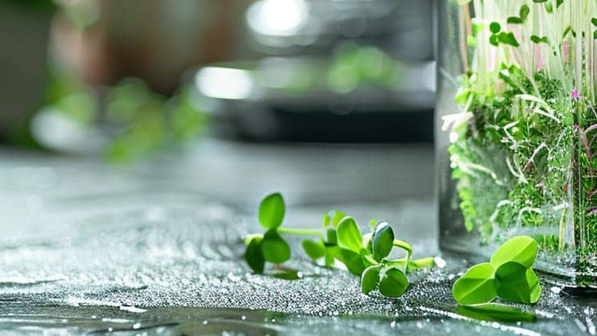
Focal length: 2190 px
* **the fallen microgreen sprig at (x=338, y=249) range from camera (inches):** 22.2
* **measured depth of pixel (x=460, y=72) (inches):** 22.4
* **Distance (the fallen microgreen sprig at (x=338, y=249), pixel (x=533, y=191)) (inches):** 2.2
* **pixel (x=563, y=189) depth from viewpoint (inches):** 20.9
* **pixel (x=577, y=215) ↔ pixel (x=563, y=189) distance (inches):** 0.3
